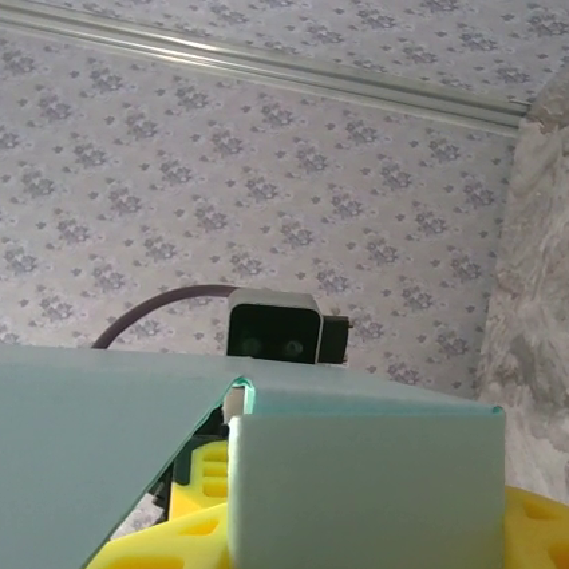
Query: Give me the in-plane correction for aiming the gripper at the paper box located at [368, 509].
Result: 0.0 inches right and 0.7 inches up should do it.
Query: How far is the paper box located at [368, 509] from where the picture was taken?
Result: 2.8 inches, roughly.
